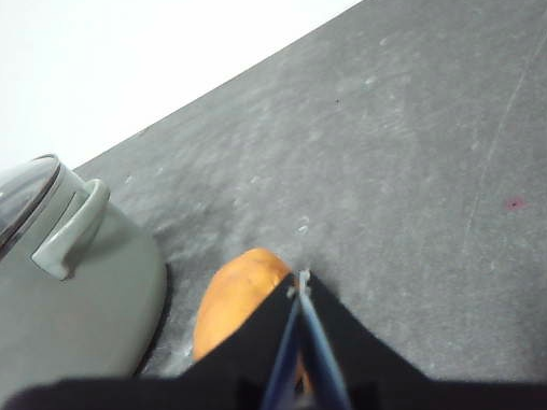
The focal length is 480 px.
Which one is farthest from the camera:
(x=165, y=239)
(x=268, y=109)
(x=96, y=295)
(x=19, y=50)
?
(x=19, y=50)

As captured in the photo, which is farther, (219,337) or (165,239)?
(165,239)

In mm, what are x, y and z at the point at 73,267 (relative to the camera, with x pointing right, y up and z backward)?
(-128, -40, -322)

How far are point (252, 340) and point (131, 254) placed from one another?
11.81 inches

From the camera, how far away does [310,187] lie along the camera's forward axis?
0.415 meters

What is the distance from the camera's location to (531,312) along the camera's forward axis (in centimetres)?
22.0

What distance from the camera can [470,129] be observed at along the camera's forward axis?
34.0 centimetres

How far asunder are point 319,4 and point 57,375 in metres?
0.619

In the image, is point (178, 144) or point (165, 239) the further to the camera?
point (178, 144)

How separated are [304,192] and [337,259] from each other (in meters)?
0.102

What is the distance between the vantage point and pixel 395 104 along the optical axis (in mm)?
429

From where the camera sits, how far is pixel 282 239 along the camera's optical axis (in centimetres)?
38.5

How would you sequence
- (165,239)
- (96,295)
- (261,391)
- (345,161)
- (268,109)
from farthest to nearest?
(268,109)
(165,239)
(345,161)
(96,295)
(261,391)

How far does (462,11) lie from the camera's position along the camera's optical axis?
48.3 centimetres

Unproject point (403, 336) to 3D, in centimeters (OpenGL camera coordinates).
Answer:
(6.8, -6.9, -25.5)

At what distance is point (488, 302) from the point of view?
23.8 centimetres

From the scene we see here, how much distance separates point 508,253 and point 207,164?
413 mm

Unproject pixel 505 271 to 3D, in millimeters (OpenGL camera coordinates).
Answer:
(118, -34, -244)

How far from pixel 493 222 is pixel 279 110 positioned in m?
0.360

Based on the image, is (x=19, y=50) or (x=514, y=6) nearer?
(x=514, y=6)

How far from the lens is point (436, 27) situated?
1.621 ft

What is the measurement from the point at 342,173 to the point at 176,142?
39.9cm

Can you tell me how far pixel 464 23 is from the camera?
0.461 metres
